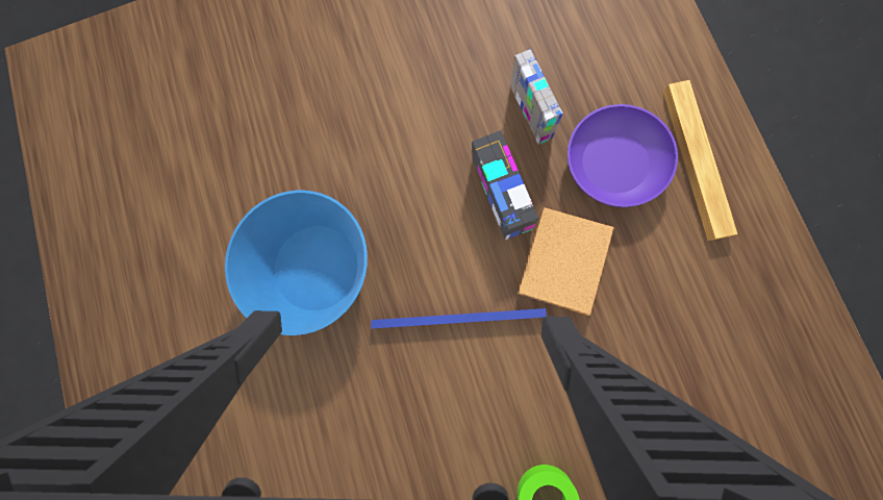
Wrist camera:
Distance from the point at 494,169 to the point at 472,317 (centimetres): 15.0
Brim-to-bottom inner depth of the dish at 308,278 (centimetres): 5.5
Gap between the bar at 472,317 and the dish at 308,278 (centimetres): 3.1
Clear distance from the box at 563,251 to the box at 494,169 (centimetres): 0.4
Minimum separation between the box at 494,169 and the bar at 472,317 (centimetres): 7.5
